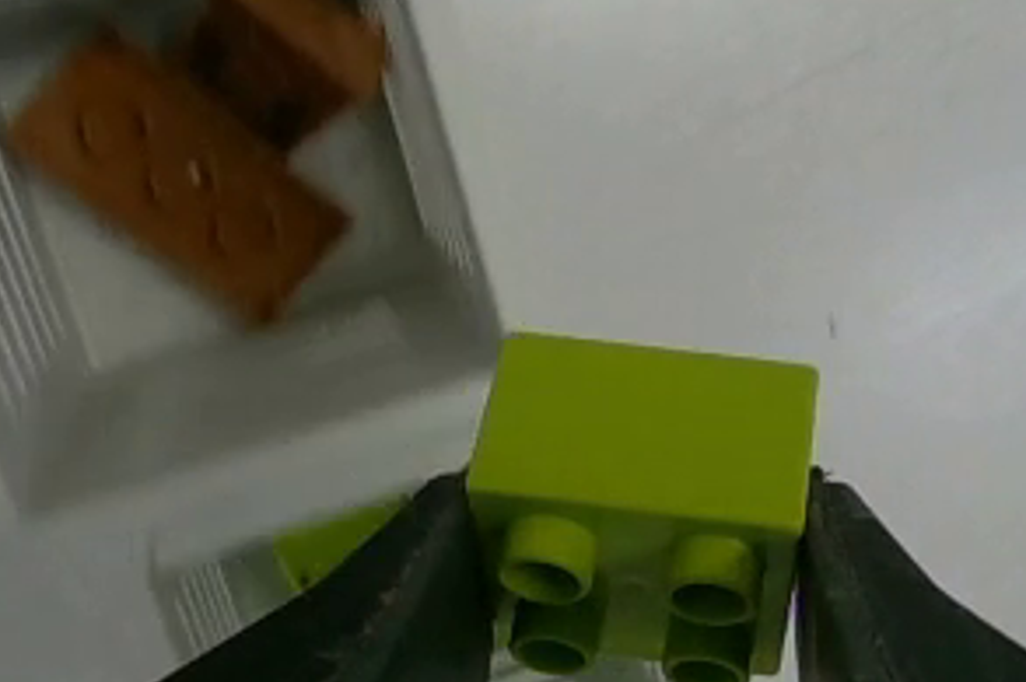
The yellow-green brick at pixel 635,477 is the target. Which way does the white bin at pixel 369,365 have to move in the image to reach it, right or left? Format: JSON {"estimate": "right"}
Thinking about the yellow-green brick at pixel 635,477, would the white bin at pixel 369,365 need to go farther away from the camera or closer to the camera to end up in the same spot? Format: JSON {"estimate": "closer"}
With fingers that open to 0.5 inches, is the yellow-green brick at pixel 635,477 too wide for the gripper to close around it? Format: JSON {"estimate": true}
